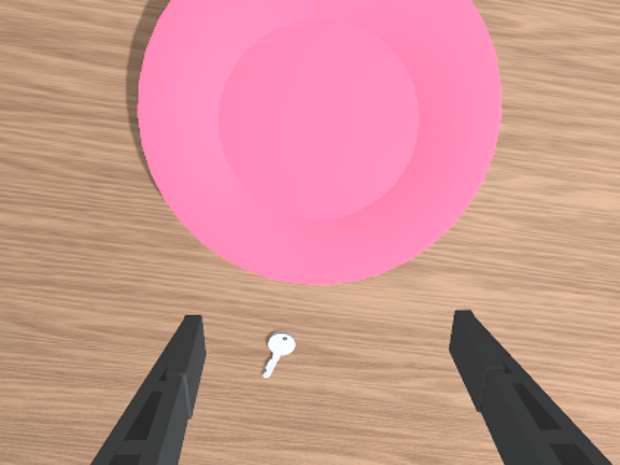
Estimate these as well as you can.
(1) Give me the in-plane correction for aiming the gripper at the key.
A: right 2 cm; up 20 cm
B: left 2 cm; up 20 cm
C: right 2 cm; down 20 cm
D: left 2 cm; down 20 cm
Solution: D
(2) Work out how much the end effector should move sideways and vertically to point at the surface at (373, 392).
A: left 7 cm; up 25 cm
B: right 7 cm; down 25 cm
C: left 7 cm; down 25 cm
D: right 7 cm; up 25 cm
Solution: B
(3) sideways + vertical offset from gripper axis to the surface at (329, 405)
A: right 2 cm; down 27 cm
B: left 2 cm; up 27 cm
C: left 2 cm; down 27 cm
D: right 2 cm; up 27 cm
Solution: A
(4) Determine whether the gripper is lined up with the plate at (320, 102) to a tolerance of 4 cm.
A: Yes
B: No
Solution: A
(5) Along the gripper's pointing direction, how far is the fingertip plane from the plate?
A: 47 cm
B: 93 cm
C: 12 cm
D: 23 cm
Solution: D
